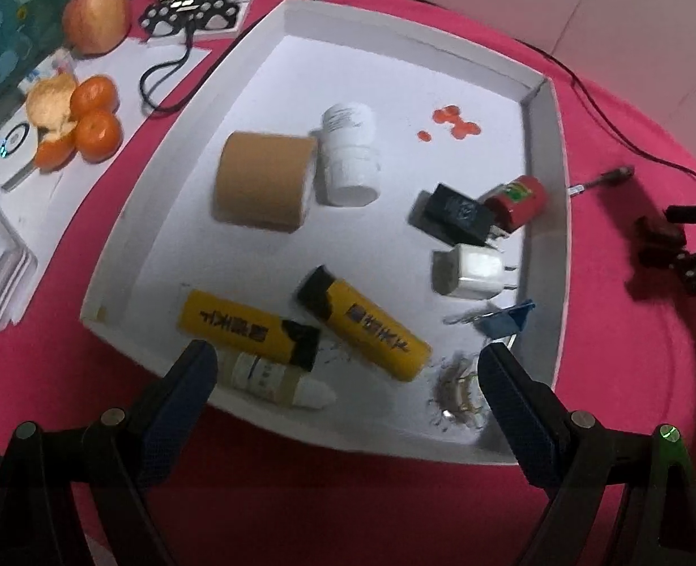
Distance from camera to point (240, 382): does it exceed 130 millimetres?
Yes.
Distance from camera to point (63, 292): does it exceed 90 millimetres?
Yes.
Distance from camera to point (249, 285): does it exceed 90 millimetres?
Yes.
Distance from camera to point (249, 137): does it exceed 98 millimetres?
Yes.
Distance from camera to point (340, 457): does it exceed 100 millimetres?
Yes.
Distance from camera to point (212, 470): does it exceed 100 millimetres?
Yes.
